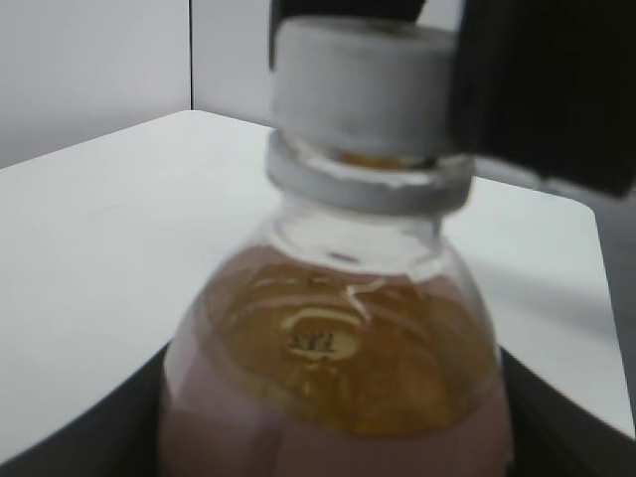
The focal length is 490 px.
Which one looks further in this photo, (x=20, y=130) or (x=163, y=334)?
(x=20, y=130)

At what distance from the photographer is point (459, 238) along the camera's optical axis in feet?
1.541

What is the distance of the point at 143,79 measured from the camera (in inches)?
27.53

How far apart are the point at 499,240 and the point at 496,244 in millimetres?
11

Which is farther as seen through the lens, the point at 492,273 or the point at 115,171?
the point at 115,171

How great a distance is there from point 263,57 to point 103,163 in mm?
281

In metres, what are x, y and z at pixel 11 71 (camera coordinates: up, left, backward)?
(0.167, 0.340, -0.546)

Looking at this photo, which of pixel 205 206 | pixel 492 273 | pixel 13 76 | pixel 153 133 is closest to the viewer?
pixel 492 273

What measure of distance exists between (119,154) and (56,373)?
0.338 m

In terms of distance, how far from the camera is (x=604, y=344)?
355 mm

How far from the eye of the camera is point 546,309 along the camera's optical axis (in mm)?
384

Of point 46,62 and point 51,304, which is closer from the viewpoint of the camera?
point 51,304

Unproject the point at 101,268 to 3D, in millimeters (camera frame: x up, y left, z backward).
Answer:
(-35, 163, -370)

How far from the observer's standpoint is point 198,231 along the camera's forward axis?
434mm

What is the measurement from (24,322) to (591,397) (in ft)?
1.176

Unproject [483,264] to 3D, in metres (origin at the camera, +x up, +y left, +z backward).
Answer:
(-0.038, -0.146, -0.432)

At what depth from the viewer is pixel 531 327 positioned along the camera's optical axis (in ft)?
1.188

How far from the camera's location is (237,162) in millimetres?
584

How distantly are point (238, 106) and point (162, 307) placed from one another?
1.544ft

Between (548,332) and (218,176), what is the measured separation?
0.358 meters

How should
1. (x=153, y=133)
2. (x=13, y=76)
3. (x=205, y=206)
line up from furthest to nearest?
(x=153, y=133)
(x=13, y=76)
(x=205, y=206)

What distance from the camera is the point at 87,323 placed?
0.317 m

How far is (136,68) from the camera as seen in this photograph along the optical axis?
2.242 ft
